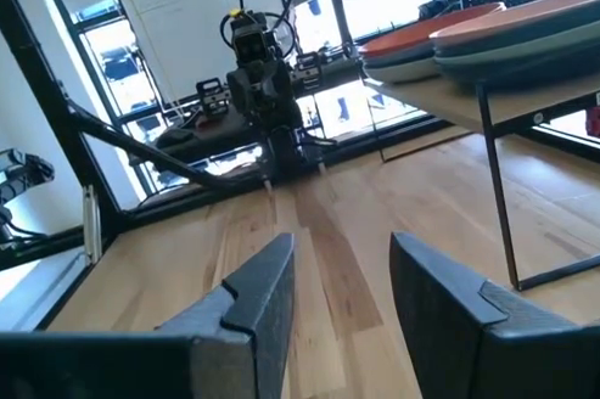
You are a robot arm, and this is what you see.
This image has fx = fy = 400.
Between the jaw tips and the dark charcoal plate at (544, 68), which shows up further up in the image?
In the image, the dark charcoal plate at (544, 68) appears further up.

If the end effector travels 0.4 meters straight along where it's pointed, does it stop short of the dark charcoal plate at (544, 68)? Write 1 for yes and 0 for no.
0

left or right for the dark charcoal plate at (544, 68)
Right, that's it.

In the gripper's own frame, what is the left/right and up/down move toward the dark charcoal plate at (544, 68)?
The gripper should go 0.178 meters right and 0.030 meters up.

